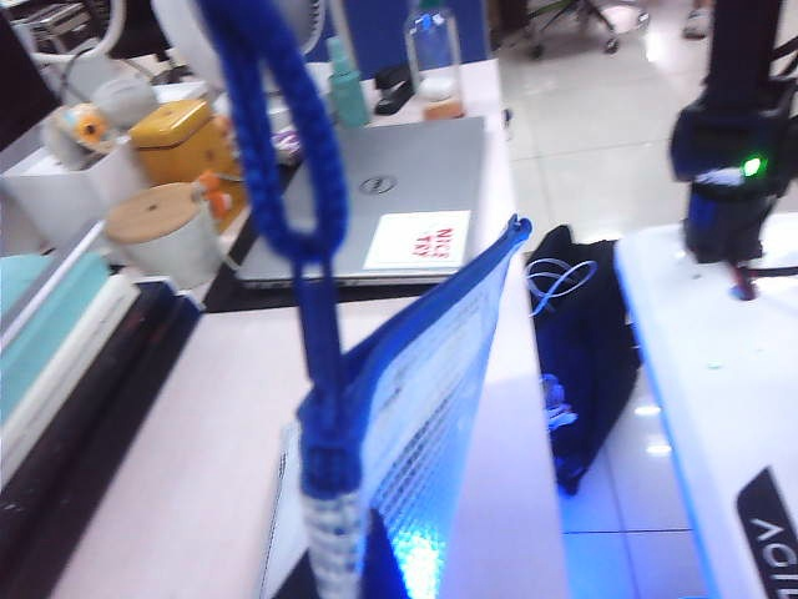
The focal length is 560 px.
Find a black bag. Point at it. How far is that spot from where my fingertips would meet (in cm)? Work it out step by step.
Where the fingertips would meet: pixel (354, 528), depth ≈ 9.5 cm
Black bag: pixel (592, 338), depth ≈ 104.2 cm
Ahead = object depth - fingertip depth = 104.2 - 9.5 = 94.7 cm
Right of the fingertips ≈ 34.6 cm
Down from the fingertips ≈ 3.1 cm
Straight-line distance = √(ahead² + right² + down²) = √(94.7² + 34.6² + 3.1²) = 100.9 cm
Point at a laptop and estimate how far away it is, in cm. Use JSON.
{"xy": [388, 187], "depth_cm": 62.6}
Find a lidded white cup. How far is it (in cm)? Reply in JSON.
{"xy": [168, 230], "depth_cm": 54.0}
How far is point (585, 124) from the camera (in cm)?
254.8
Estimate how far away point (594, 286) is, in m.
1.019
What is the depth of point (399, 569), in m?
0.080
